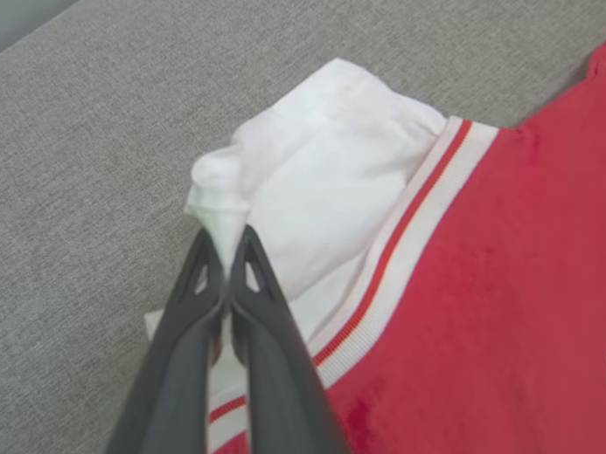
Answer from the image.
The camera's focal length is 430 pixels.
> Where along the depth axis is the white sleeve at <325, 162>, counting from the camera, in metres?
0.164 metres.
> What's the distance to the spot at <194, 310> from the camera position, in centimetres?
7.6 centimetres.
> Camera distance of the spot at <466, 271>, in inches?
6.8 inches.
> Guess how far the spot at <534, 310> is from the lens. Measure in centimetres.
17.5 centimetres.
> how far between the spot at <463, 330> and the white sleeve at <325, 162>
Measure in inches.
3.1 inches.
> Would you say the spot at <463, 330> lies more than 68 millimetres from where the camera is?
Yes.
